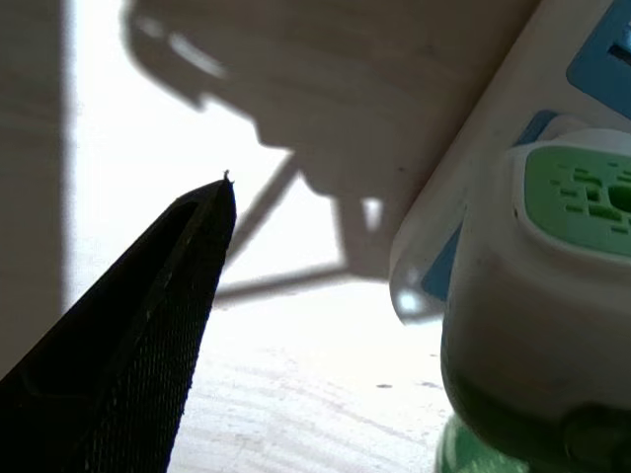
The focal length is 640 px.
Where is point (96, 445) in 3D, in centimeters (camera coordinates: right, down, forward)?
(-2.7, 2.6, 8.5)

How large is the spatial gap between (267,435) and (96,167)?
0.124 m

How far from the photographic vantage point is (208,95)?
190mm

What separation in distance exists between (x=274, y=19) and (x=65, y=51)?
63 millimetres

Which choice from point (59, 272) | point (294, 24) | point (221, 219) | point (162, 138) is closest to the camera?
point (221, 219)

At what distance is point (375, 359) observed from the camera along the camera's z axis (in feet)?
0.756

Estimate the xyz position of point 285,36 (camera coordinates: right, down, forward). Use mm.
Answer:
(-7, -53, 175)

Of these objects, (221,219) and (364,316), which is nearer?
(221,219)

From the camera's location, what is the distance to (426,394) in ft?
0.769

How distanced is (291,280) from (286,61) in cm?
7.4

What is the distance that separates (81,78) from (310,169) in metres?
0.070

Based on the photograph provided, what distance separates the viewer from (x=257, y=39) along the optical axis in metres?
0.177

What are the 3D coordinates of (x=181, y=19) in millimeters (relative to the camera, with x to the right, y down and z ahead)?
(-35, -58, 180)

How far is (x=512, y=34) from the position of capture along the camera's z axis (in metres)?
0.160

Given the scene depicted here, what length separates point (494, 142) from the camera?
0.165 metres

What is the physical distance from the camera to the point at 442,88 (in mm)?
172

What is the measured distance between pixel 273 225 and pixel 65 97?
0.070m

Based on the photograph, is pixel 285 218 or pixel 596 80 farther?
pixel 285 218

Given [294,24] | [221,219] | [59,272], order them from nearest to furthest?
[221,219] < [294,24] < [59,272]

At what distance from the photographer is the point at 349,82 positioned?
0.582ft

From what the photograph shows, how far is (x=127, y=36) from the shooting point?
186 millimetres

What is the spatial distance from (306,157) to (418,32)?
0.164 feet

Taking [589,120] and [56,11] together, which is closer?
[589,120]
